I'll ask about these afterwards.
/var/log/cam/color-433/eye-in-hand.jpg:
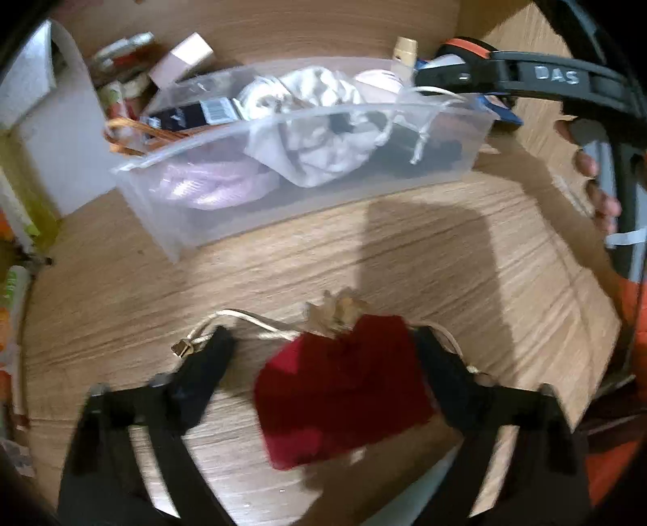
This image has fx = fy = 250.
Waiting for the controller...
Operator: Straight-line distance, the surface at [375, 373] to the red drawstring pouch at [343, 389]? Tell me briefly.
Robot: Around 16 mm, point to point.
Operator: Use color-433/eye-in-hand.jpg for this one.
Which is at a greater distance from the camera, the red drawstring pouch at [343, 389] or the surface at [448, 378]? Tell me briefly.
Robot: It would be the red drawstring pouch at [343, 389].
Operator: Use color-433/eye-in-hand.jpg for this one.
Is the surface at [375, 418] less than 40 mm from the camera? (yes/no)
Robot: No.
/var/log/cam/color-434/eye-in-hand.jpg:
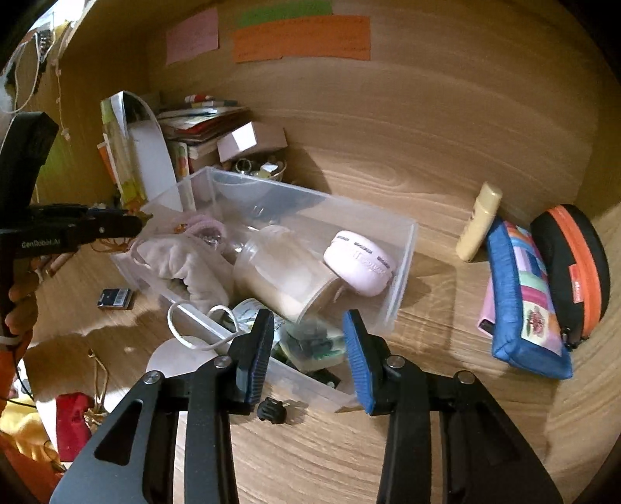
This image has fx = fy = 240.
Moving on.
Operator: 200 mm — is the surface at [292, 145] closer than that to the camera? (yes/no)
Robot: No.
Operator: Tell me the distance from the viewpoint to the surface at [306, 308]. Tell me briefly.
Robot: I'd estimate 162 mm.
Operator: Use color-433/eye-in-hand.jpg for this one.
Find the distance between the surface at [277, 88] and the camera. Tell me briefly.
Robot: 91 mm, roughly.
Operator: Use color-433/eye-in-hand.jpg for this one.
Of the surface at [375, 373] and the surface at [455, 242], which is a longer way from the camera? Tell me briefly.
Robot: My answer is the surface at [455, 242].
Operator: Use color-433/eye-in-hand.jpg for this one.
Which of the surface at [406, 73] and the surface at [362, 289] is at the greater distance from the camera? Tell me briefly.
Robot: The surface at [406, 73] is more distant.
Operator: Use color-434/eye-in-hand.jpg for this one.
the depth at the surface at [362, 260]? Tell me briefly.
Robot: Close to 179 mm.
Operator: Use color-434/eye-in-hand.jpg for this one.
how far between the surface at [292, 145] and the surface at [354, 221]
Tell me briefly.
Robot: Around 182 mm, point to point.
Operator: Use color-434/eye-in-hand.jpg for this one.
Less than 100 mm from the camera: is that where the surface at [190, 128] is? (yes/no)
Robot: No.
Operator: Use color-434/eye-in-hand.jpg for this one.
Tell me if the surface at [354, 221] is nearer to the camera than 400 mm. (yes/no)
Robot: Yes.
